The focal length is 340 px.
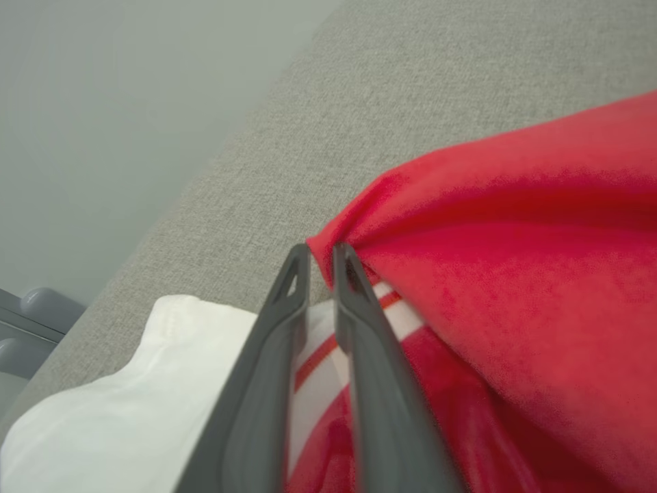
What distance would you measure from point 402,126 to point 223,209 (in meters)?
0.12

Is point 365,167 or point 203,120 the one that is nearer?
point 365,167

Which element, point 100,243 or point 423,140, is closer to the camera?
point 423,140

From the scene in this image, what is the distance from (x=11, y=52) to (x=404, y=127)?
0.42 metres

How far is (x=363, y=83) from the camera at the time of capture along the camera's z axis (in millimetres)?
237

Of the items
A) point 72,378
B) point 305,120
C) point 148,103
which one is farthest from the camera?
point 148,103

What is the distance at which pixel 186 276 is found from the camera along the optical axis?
17.9cm

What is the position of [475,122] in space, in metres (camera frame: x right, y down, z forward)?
(0.078, -0.066, 0.179)

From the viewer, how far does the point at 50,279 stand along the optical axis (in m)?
0.41

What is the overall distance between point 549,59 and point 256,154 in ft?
0.62

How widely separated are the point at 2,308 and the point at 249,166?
15.25 inches

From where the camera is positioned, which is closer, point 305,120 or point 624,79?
point 624,79

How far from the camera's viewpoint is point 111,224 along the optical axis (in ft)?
1.49

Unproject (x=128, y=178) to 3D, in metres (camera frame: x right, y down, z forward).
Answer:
(-0.284, -0.097, 0.456)

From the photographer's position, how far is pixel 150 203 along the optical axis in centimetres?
49.2

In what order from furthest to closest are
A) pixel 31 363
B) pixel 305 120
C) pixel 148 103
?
pixel 148 103 > pixel 31 363 > pixel 305 120

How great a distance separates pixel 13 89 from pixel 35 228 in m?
0.16

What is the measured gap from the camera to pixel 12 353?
37.2 centimetres

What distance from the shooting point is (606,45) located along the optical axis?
18.9 cm

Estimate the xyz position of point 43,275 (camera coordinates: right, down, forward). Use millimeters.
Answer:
(-362, 38, 399)

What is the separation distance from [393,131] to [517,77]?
0.254ft

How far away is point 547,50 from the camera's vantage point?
200 mm

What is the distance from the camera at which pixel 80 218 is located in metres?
0.42
